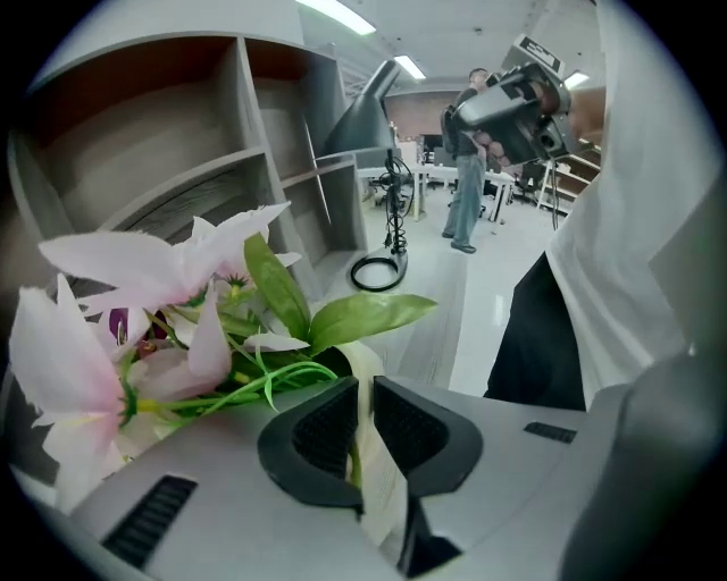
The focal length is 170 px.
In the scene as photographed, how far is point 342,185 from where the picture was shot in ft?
1.476

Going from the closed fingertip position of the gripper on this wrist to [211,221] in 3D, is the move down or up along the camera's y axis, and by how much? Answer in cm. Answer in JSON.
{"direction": "up", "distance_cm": 19.1}

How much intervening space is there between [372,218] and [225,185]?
2.448 meters

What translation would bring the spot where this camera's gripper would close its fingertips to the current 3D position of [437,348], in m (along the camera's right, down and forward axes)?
(0.132, 0.054, 0.187)

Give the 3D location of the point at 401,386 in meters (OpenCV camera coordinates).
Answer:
(0.023, 0.056, 0.092)

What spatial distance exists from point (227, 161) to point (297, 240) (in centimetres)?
17.9

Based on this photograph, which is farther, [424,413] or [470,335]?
[470,335]

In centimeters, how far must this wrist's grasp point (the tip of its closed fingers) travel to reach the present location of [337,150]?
28.3

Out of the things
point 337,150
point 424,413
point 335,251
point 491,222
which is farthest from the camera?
point 491,222

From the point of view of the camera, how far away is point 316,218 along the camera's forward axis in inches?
20.30

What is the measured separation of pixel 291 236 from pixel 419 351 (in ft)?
1.065

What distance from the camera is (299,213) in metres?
0.454

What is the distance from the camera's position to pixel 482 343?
94.7 centimetres

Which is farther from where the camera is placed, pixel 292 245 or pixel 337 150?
pixel 292 245

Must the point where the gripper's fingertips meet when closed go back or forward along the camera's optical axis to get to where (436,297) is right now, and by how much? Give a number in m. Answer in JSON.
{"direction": "forward", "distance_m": 0.273}

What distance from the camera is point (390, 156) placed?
0.335 m

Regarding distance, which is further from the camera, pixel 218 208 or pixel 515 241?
pixel 515 241

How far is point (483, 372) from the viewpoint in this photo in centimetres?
82.0

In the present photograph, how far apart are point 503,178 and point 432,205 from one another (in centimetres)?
134.1

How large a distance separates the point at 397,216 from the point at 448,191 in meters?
3.788

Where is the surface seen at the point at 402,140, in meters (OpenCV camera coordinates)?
(0.505, -1.930, 1.732)

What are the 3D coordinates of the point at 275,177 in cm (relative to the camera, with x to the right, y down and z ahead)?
(-14.1, -18.5, 23.0)

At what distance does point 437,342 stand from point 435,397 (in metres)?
0.259

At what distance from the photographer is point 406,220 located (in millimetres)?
2286

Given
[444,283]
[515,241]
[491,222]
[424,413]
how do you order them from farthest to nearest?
[491,222], [515,241], [444,283], [424,413]

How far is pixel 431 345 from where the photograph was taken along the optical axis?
0.304 meters

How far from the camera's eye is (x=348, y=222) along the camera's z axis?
1.760ft
